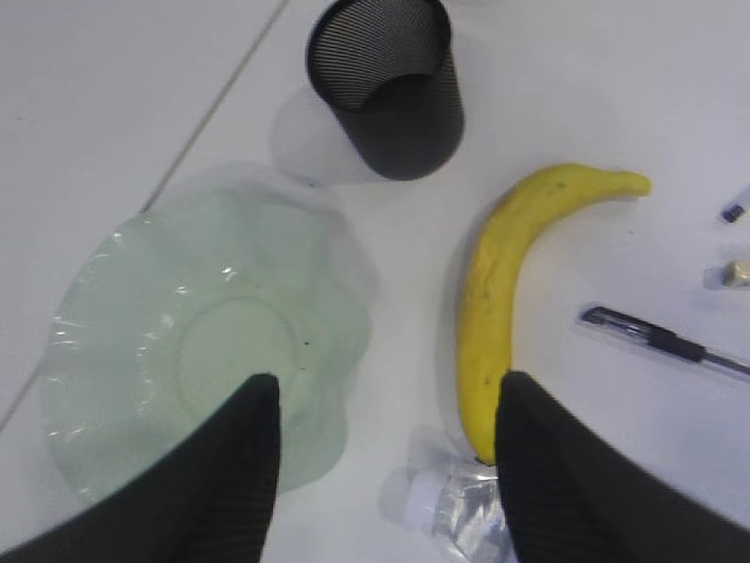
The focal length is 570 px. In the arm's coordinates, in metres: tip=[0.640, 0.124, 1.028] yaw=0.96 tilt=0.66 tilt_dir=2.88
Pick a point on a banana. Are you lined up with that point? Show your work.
Banana: at (558, 190)
Spot straight below the gripper: (481, 410)
Offset right in the picture ≈ 0.050 m
Offset up in the picture ≈ 0.129 m
Picture right, in the arm's axes = (cos(yaw), sin(yaw)) = (cos(0.96), sin(0.96)) = (0.574, 0.819)
Picture up, in the arm's axes = (-sin(yaw), cos(yaw)) = (-0.819, 0.574)
Move = offset right * picture right + offset up * picture up = 0.050 * (0.574, 0.819) + 0.129 * (-0.819, 0.574) = (-0.077, 0.115) m
New position = tip + move = (0.640, 0.124) + (-0.077, 0.115) = (0.563, 0.239) m
Distance to move = sqrt((-0.077)^2 + 0.115^2) = 0.138 m
Lined up (within 0.02 m)? 0.138 >= 0.02, so no
